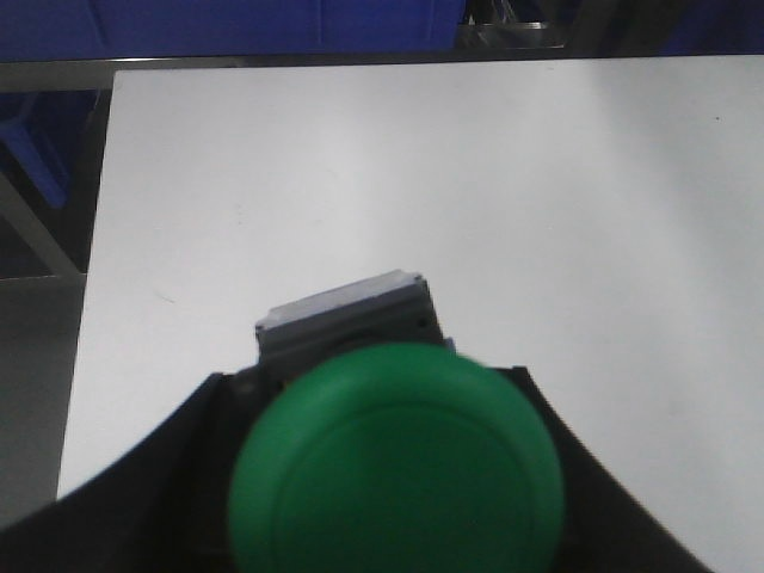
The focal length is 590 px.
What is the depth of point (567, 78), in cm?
49.7
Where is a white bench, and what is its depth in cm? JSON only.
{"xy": [478, 179], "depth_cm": 44.3}
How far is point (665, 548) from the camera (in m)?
0.07
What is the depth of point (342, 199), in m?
0.43
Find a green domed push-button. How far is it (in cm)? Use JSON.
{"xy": [396, 472], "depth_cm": 7.7}
